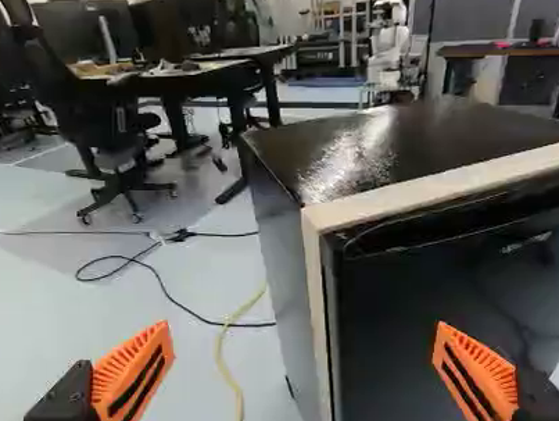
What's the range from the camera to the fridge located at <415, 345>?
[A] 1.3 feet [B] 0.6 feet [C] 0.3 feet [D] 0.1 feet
[A]
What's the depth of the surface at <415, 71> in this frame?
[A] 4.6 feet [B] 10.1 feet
[B]
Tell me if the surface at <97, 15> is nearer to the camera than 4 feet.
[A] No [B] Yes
[A]
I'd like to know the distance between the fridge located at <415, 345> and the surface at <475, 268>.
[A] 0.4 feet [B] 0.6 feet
[A]
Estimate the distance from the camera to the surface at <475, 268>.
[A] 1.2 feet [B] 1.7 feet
[A]
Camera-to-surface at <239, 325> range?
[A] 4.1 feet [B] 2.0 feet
[A]
